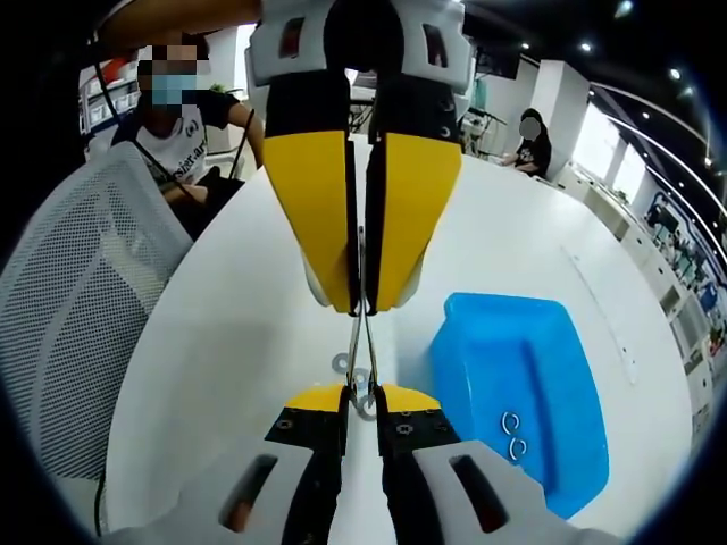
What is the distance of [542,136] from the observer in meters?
1.419

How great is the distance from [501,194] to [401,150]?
509 mm

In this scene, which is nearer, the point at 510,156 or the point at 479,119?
the point at 479,119

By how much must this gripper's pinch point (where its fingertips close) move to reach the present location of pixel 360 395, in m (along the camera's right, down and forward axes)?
(-0.008, 0.017, 0.020)

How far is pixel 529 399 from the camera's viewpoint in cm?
14.5

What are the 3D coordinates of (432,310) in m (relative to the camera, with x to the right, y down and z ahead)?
(0.058, 0.030, 0.204)

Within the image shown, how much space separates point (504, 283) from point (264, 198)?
0.332m

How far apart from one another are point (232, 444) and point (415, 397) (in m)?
0.120

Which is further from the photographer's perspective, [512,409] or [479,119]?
[479,119]

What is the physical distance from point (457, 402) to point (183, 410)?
180 mm

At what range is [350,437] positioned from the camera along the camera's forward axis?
125 millimetres

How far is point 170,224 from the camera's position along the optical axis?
196mm

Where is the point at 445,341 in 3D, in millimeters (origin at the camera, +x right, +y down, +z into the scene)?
(51, 42, 146)

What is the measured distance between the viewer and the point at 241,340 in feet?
0.525

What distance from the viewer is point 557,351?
0.148 metres

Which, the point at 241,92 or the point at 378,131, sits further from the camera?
the point at 241,92

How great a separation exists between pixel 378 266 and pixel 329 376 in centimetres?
12.0

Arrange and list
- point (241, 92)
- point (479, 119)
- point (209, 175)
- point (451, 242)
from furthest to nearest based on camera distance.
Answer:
point (241, 92)
point (479, 119)
point (209, 175)
point (451, 242)

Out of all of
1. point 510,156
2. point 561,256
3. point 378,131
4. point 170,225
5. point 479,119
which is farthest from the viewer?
point 510,156

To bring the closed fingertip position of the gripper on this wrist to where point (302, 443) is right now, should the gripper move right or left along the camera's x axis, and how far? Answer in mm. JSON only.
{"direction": "left", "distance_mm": 24}

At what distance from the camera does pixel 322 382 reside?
0.149 m

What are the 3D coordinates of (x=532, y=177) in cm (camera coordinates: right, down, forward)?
(146.0, -87.6, 161.8)

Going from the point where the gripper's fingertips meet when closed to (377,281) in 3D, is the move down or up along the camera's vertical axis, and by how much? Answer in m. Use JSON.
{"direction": "up", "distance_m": 0.061}

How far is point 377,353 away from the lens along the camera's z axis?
17.0 cm

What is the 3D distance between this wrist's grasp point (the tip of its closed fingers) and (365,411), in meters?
0.029

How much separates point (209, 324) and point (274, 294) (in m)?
0.063

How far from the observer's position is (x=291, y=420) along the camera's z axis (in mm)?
70
